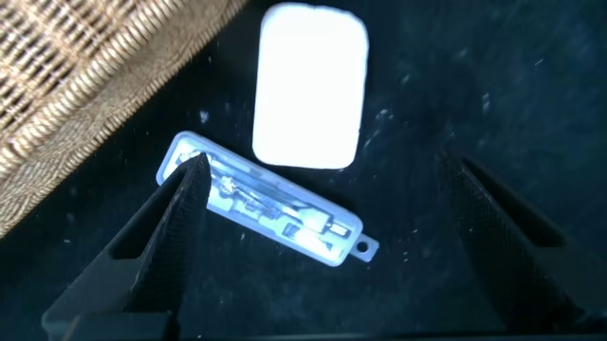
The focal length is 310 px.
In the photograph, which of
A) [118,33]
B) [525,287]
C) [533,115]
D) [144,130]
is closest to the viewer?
[525,287]

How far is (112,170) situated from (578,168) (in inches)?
12.18

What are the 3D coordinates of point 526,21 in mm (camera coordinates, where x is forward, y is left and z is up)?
(190, -144, 93)

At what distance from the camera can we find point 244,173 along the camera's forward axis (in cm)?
18.1

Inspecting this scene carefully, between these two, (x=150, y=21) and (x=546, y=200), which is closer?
(x=150, y=21)

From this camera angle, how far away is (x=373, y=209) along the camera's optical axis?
8.06 inches

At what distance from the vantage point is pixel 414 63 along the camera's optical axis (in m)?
0.188

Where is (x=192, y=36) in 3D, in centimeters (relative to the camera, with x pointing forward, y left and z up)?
(15.6, 5.4, 6.8)

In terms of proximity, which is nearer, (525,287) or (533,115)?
(525,287)

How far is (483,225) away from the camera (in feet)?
0.299

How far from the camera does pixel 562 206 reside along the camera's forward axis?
218mm

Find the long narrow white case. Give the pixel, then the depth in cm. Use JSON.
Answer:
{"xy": [276, 213], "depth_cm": 18.7}

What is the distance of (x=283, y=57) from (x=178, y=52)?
0.054 metres

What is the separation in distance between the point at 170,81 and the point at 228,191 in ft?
0.236

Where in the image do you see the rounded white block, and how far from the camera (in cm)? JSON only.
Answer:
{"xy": [311, 87], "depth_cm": 16.7}

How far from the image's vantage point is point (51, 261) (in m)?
0.189

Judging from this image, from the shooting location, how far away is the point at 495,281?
3.44 inches

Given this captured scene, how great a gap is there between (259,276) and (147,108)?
0.416 feet

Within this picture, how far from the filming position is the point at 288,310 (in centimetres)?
21.2
